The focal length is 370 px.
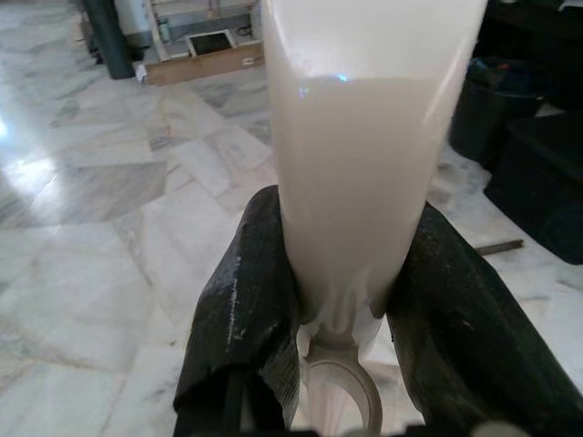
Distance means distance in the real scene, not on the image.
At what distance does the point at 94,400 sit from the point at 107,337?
134 mm

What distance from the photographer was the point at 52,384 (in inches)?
31.63

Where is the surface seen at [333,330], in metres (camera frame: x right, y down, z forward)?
(0.008, 0.023, 0.075)

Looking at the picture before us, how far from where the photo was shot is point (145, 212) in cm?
115.0

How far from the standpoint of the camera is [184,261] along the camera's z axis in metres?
1.008

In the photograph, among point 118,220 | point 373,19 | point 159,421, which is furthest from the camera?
point 118,220

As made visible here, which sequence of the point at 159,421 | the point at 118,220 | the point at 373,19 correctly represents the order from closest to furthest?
the point at 373,19
the point at 159,421
the point at 118,220

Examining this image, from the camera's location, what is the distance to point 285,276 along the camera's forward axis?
61mm

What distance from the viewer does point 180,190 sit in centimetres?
122.0

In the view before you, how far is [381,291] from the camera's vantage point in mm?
67

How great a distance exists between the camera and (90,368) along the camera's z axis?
32.36 inches

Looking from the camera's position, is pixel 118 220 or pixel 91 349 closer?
pixel 91 349

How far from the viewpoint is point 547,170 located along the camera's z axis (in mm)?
936

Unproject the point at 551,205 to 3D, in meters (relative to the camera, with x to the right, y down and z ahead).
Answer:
(0.669, -0.023, 0.953)

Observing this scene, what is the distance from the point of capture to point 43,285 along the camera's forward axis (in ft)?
3.157

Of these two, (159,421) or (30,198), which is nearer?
(159,421)

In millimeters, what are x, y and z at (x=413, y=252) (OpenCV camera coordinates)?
(21, 7, 64)

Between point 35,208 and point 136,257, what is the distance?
44.5 centimetres

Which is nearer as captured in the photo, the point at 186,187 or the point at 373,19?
the point at 373,19

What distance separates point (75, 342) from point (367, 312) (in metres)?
0.983

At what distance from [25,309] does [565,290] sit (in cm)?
133.4

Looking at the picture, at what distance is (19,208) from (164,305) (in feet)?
2.212

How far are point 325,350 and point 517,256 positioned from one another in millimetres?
1092
